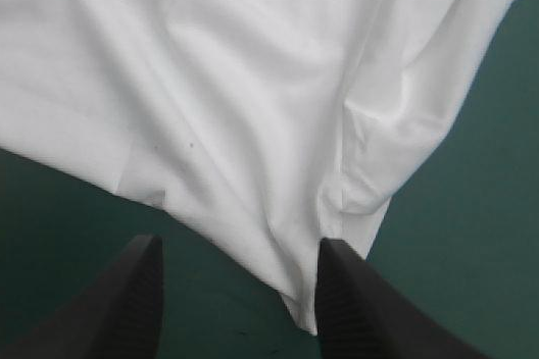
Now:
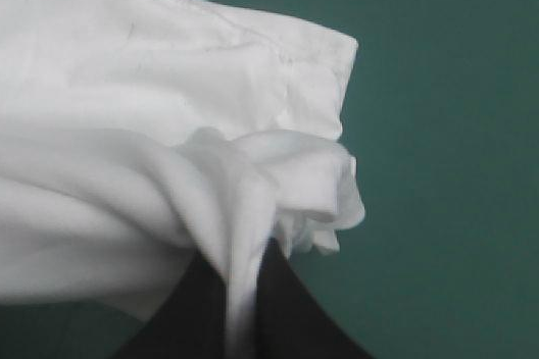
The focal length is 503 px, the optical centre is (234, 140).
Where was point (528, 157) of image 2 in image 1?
out of view
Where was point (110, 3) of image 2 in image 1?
out of view
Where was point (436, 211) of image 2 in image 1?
out of view
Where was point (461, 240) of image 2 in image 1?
out of view
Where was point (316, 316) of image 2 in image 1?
on the gripper
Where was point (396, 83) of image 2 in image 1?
out of view
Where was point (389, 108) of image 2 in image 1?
out of view
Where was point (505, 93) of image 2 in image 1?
out of view
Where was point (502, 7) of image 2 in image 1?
out of view
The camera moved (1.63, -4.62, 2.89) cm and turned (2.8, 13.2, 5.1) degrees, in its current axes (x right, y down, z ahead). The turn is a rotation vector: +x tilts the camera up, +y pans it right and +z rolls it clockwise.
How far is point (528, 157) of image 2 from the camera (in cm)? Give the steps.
In image 1: out of view, so can't triangulate
Depth by eye: about 28.2 cm
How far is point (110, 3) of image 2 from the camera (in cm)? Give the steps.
In image 1: out of view, so can't triangulate
Depth by eye: about 24.5 cm
